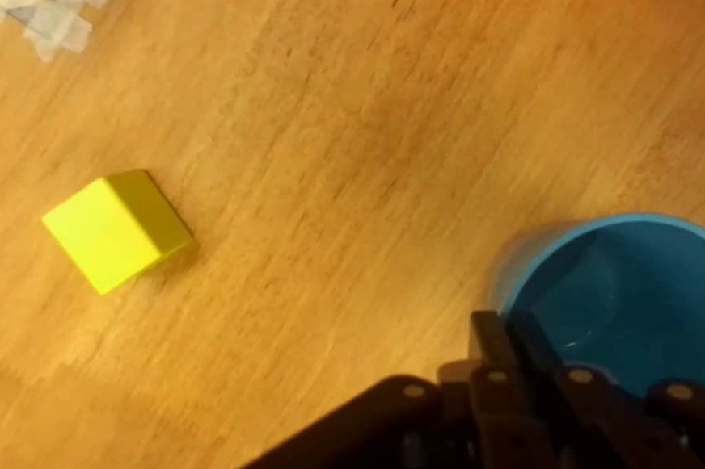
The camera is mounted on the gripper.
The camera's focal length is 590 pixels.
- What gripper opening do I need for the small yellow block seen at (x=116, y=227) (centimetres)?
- Probably around 4.0 centimetres.
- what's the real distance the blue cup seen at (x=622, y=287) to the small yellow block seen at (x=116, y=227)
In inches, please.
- Somewhere around 7.5 inches.
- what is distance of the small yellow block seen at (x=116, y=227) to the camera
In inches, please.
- Around 8.3 inches.
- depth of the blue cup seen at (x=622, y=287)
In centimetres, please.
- About 23.0 centimetres from the camera.
